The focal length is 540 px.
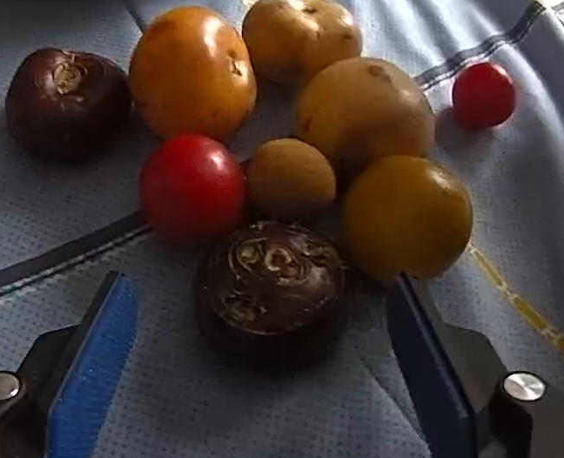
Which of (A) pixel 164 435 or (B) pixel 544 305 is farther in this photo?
(B) pixel 544 305

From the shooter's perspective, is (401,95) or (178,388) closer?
(178,388)

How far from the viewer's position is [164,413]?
5.10 inches

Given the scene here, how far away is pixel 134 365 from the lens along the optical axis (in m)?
0.136

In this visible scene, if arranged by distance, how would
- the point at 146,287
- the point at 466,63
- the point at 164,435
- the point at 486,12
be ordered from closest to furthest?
the point at 164,435 → the point at 146,287 → the point at 466,63 → the point at 486,12

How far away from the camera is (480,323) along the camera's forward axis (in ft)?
0.505

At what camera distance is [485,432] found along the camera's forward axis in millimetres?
70

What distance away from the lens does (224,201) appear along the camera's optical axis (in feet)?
0.469

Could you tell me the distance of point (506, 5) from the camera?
26.0 cm

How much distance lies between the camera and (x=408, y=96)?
16.0 centimetres

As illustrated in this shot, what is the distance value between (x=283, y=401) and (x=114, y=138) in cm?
10.1

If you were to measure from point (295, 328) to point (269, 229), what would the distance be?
29mm

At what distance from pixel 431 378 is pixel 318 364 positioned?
2.26 inches

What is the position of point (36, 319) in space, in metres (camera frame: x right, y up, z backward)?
(-0.067, -0.027, -0.136)

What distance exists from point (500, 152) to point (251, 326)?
13.2 cm

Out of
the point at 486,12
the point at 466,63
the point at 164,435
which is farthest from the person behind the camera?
the point at 486,12

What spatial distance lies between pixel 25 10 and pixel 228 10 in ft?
0.293

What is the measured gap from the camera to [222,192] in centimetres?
14.3

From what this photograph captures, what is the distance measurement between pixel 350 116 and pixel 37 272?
104 mm

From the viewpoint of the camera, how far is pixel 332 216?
16.2 cm

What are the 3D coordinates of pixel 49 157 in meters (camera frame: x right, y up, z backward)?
(-0.074, 0.021, -0.157)

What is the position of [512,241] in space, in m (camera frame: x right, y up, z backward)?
(0.081, -0.006, -0.176)
